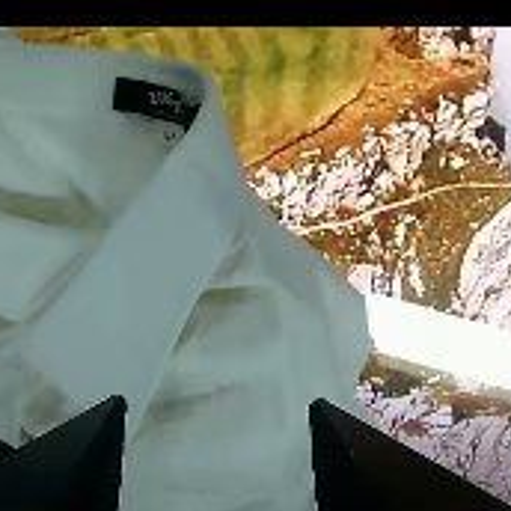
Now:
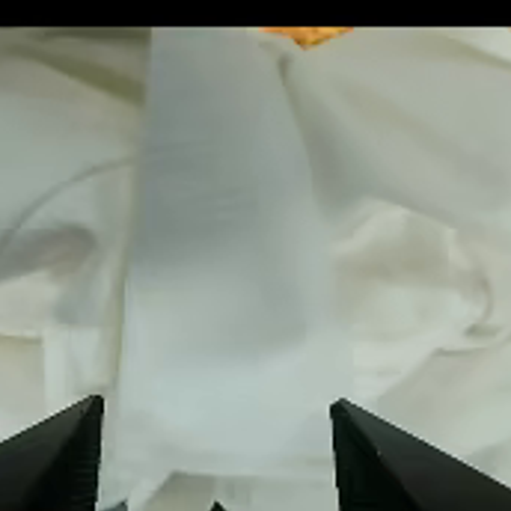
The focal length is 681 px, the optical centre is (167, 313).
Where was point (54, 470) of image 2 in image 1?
on the gripper
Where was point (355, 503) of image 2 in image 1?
on the gripper
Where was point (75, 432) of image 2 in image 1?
on the gripper
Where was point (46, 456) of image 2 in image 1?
on the gripper
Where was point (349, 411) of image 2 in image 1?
on the gripper
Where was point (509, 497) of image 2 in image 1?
on the gripper
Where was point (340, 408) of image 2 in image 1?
on the gripper
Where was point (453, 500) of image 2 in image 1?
on the gripper
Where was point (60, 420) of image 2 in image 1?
on the gripper
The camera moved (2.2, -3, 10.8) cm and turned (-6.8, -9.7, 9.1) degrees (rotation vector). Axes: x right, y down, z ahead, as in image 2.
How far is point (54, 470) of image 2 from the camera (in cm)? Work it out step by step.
Same point in image 1: it moves with the camera, so can't triangulate
Depth ≈ 13.3 cm
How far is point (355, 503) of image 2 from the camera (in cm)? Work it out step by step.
Same point in image 1: it moves with the camera, so can't triangulate
Depth ≈ 15.2 cm
